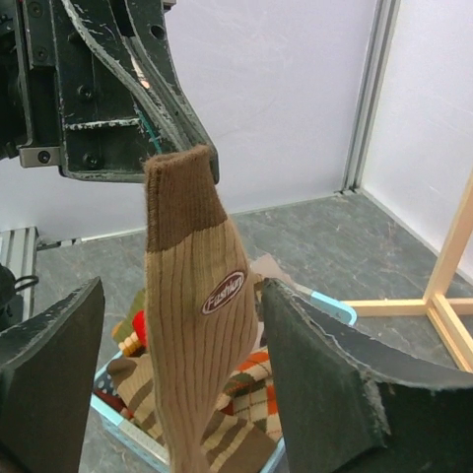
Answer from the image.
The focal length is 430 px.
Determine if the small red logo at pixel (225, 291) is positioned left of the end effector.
No
